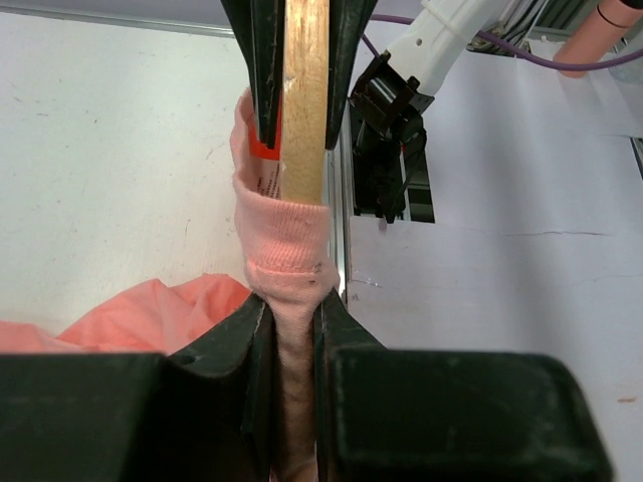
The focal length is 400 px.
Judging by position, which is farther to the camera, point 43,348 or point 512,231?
point 512,231

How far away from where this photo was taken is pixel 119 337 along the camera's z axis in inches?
16.02

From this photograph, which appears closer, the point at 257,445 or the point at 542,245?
the point at 257,445

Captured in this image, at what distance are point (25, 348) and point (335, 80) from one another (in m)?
0.44

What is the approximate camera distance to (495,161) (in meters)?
0.61

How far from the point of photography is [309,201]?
0.10m

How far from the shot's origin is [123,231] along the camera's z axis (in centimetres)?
47.6

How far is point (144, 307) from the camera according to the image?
0.42 metres

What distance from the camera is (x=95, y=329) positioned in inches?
16.12

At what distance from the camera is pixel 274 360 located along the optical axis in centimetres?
10.9

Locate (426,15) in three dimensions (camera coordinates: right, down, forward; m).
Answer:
(0.115, -0.235, 0.401)

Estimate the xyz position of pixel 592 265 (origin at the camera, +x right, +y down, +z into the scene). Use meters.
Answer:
(0.393, 0.030, 0.551)

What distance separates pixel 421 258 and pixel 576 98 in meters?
0.46

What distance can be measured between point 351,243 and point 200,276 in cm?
19.1

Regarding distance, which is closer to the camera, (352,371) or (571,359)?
(352,371)

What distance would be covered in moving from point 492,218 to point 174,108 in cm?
48.3

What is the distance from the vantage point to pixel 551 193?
595mm

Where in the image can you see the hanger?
[304, 100]
